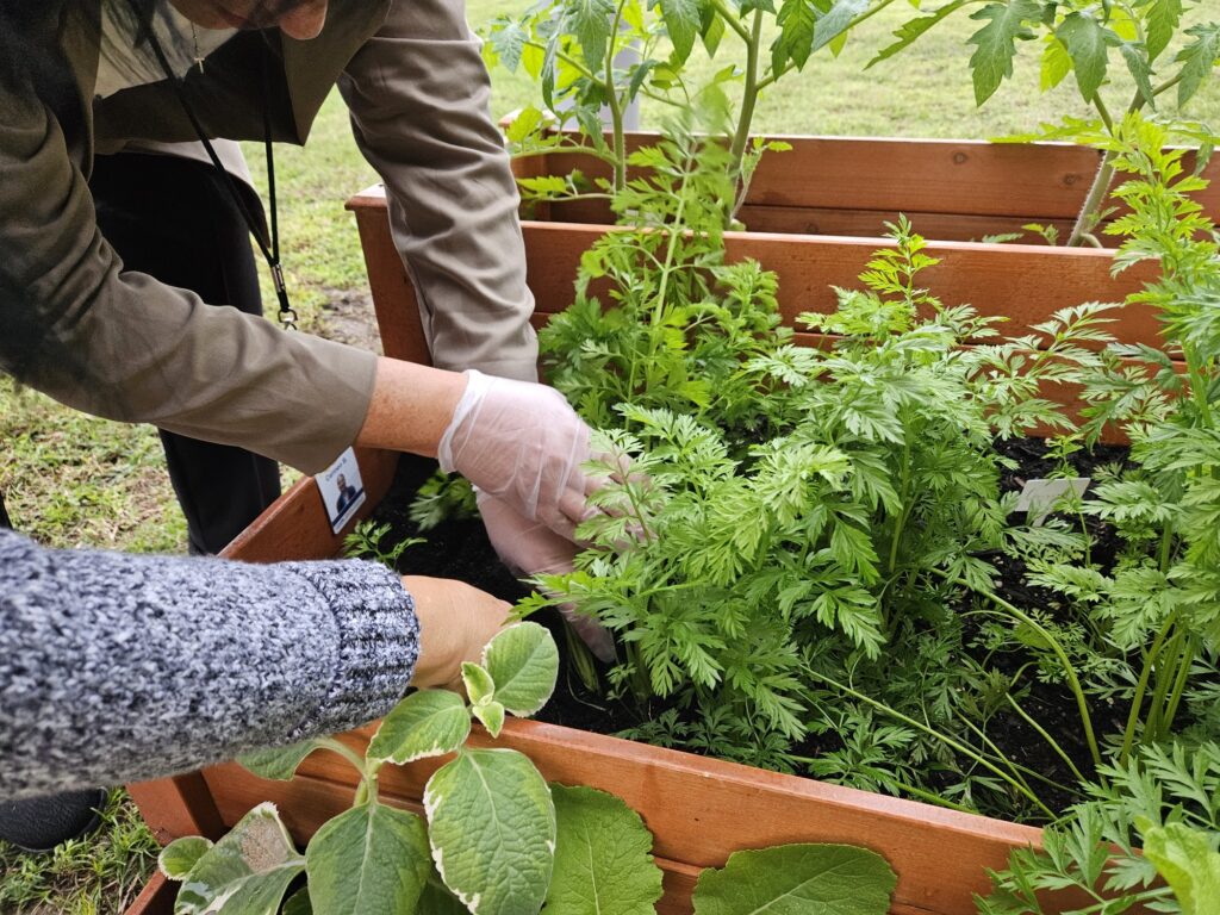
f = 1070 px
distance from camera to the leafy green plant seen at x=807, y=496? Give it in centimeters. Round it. 69 cm.
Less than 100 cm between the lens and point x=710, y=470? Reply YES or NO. YES.
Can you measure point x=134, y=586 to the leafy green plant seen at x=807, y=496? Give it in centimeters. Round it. 41 cm.
